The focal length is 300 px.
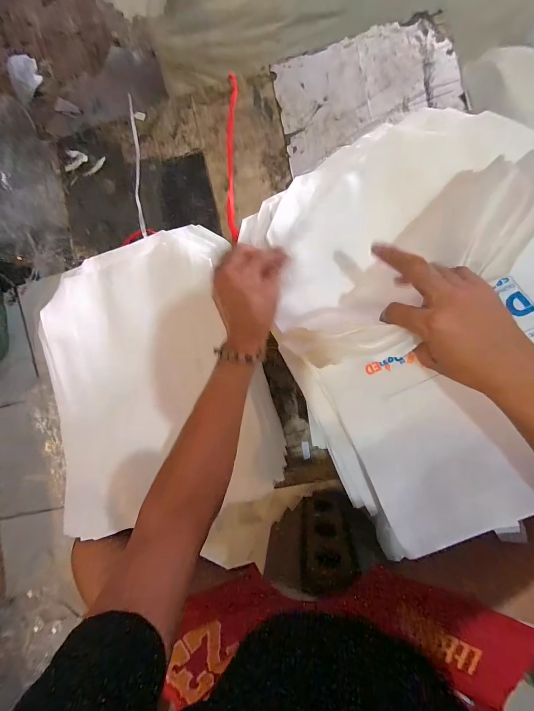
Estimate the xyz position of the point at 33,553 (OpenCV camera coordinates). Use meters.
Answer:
(-0.867, 0.736, 1.126)

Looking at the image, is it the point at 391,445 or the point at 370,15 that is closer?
the point at 391,445

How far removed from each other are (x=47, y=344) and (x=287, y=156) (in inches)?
21.54

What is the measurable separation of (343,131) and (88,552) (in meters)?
0.854

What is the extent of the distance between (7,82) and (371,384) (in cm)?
171.3

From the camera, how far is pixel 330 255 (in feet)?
1.457

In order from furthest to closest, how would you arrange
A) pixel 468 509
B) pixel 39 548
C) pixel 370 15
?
pixel 39 548
pixel 370 15
pixel 468 509

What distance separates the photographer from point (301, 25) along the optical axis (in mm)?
585

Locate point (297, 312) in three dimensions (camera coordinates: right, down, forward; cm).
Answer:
(4.6, -6.6, 45.9)

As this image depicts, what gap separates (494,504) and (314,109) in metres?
0.647

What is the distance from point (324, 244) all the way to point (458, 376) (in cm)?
25.7

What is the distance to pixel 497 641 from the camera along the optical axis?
1.289 ft

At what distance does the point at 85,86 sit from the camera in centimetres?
110.0

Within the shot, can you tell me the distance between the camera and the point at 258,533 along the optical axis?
97.6 centimetres

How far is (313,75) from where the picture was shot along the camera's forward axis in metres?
0.528

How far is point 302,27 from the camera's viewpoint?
0.587 m

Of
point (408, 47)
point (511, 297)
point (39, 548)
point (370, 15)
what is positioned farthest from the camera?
point (39, 548)

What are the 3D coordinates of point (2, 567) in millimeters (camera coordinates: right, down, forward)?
(-956, 769, 1098)

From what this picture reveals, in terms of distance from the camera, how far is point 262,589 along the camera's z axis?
0.527 meters

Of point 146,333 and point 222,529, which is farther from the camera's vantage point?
point 222,529

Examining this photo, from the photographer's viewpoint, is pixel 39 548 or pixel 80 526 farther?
pixel 39 548

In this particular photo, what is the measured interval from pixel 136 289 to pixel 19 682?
1566 mm

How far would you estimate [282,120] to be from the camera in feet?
1.790
